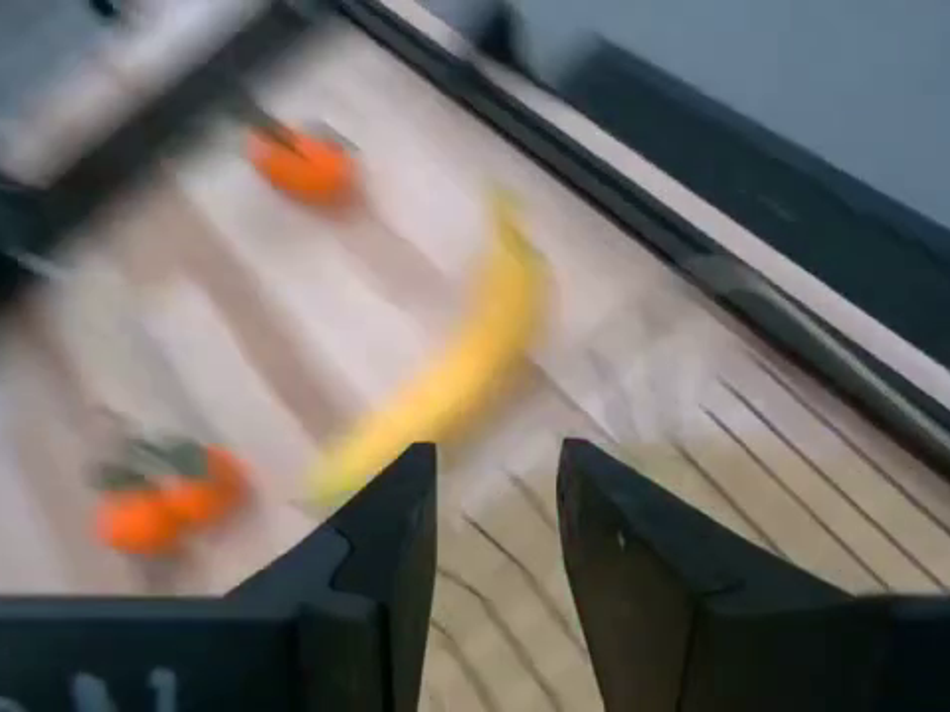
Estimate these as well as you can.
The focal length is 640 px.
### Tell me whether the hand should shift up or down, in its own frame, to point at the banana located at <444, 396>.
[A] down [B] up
A

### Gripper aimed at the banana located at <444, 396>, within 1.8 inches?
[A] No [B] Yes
A

